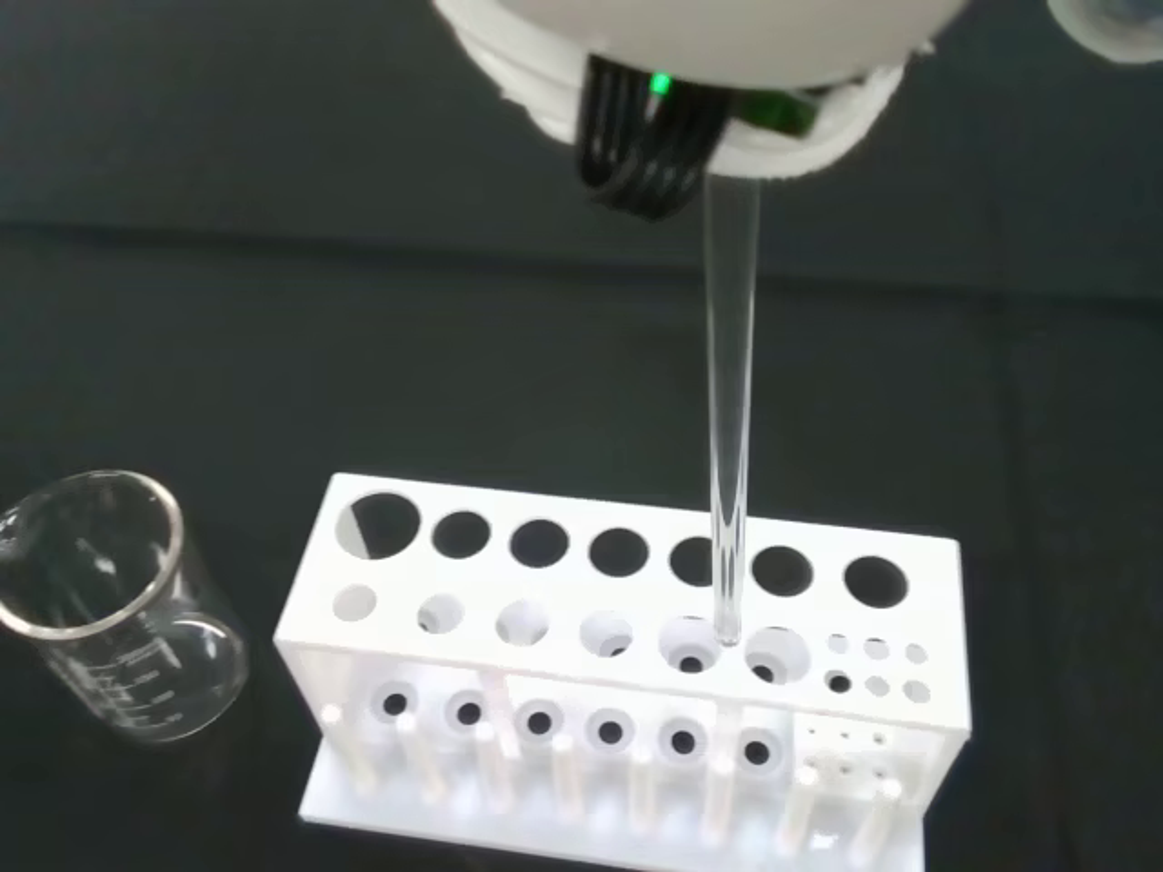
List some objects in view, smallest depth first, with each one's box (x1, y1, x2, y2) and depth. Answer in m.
1. white test tube rack: [276, 474, 970, 872]; 0.374 m
2. clear glass beaker: [0, 471, 249, 743]; 0.443 m

